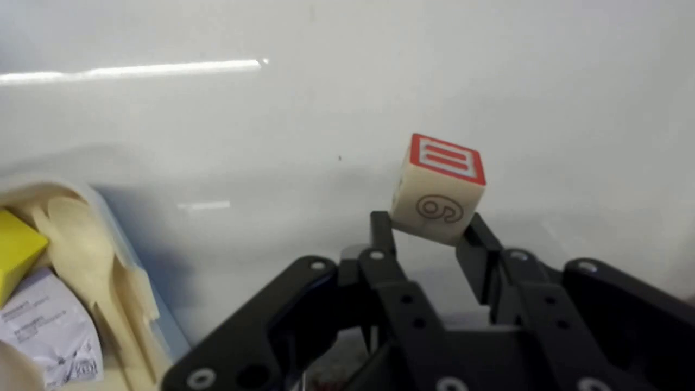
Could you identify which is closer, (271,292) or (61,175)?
(271,292)

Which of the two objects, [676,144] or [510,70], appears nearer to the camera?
[510,70]

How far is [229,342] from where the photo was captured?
0.09m

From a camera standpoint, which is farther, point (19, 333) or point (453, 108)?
point (19, 333)

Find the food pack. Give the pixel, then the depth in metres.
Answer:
(54,333), 0.245 metres

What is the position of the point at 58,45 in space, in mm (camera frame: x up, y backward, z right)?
(73, -192, -140)

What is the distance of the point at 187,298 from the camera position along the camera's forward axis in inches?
10.15

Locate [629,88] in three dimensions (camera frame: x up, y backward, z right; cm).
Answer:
(5.9, -21.5, 15.0)

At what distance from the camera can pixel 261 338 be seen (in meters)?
0.09

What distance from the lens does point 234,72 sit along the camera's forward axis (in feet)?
0.66

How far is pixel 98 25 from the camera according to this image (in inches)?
7.44

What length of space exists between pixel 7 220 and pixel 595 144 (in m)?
0.33

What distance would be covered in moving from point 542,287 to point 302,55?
0.504 feet

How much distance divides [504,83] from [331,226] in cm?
12.5

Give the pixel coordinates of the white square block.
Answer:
(439, 190)

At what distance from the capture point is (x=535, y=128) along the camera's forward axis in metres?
0.22

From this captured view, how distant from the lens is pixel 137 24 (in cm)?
19.0

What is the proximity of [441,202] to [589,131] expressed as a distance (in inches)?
5.20

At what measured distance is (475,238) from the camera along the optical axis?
145mm
